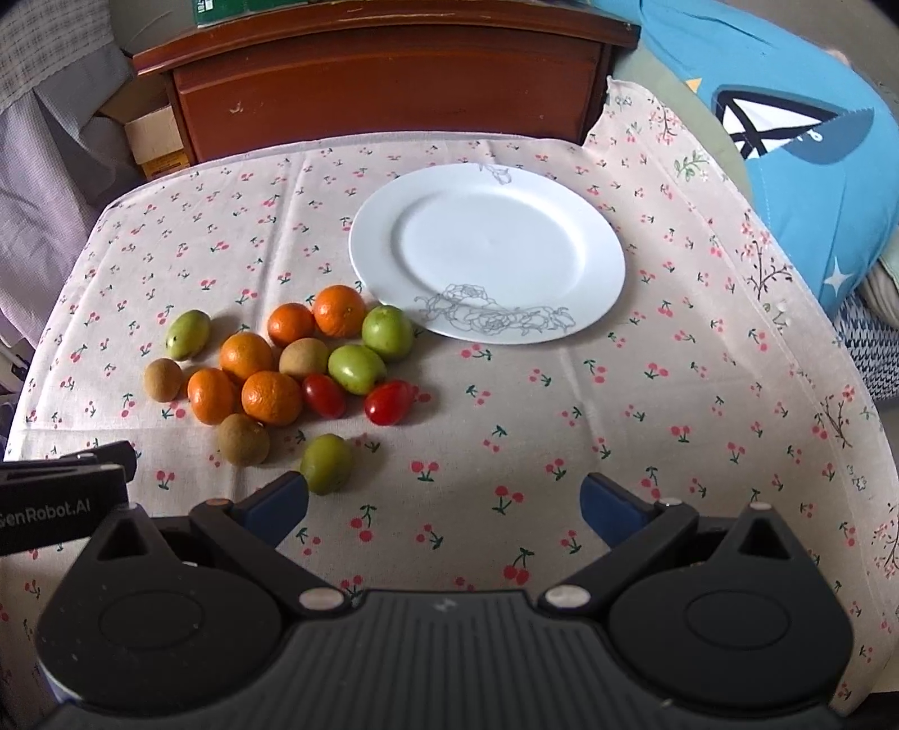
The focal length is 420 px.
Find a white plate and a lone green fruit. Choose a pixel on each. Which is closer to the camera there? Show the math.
White plate: at (601, 264), depth ~ 28.5 cm
Lone green fruit: at (326, 464), depth ~ 19.2 cm
Comparison: 19.2 < 28.5
Answer: lone green fruit
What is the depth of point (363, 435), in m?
0.219
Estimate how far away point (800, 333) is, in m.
0.201
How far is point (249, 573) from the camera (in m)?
0.060
